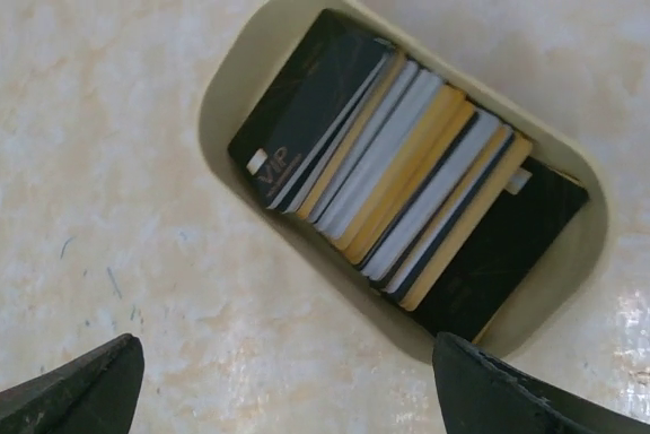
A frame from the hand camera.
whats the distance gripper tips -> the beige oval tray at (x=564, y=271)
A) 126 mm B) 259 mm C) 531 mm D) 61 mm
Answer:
A) 126 mm
